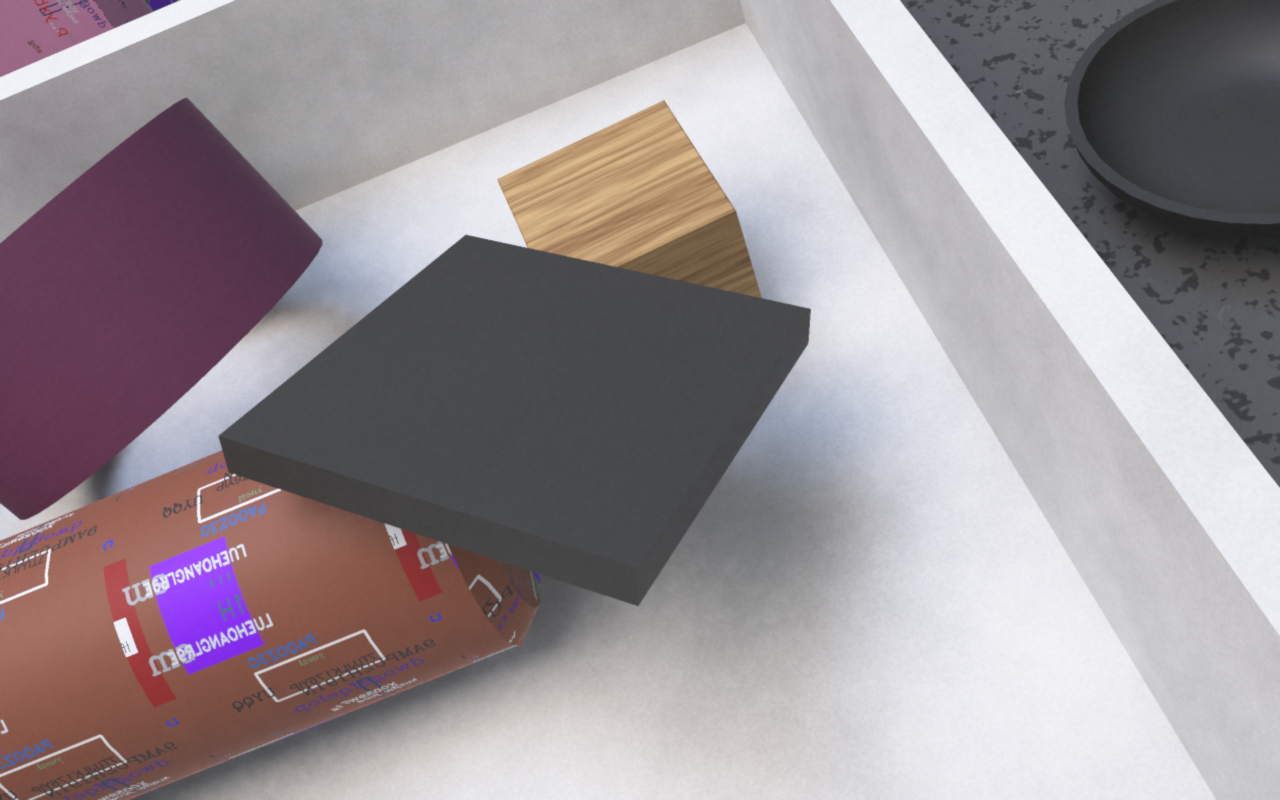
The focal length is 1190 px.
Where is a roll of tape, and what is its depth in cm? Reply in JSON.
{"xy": [132, 297], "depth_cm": 26.1}
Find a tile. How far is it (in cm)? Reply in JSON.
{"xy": [530, 410], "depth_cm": 21.6}
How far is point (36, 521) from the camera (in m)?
0.34
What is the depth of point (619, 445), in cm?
20.8
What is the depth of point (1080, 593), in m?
0.24
